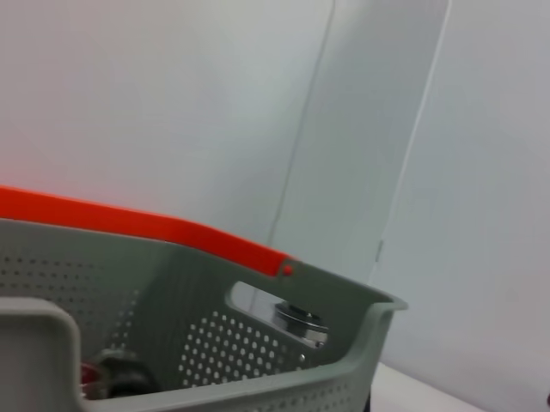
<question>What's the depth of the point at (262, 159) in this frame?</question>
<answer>63.1 centimeters</answer>
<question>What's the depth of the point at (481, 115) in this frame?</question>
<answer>92.0 centimeters</answer>
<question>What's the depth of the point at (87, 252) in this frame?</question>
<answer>44.5 centimeters</answer>
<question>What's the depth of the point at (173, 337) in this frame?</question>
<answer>49.9 centimeters</answer>
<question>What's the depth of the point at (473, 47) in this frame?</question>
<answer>94.2 centimeters</answer>
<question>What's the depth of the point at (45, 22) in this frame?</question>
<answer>39.3 centimeters</answer>
